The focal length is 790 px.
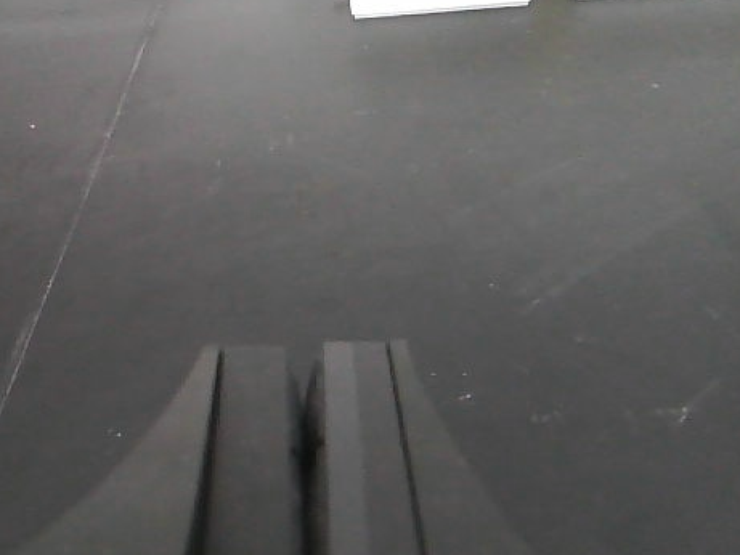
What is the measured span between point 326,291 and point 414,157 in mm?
112

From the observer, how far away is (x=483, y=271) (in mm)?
349

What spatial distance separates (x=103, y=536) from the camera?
0.075m

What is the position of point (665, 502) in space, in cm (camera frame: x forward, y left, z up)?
(26.6, -9.1, -6.9)

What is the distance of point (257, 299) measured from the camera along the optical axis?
339 mm

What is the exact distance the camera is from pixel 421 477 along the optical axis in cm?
8.7

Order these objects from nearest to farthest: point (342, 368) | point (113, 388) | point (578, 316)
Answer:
point (342, 368), point (113, 388), point (578, 316)

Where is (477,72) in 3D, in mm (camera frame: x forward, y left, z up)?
(491, -67, 128)

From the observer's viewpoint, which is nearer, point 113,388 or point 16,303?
point 113,388

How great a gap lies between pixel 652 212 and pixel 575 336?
0.093 meters

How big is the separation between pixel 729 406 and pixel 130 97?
371 millimetres

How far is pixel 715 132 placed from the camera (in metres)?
0.428

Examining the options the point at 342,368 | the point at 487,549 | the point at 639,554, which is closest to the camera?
the point at 487,549

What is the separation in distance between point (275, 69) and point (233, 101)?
0.157 feet

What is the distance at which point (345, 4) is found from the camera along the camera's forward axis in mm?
585

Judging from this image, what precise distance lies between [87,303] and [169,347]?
1.93 inches

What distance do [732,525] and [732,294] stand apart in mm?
107

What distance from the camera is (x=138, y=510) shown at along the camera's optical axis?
79mm

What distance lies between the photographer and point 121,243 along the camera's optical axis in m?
0.370

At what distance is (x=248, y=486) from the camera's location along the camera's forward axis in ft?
0.286

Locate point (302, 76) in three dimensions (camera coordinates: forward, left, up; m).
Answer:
(0.497, 0.043, 0.129)

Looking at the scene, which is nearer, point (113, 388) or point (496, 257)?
point (113, 388)
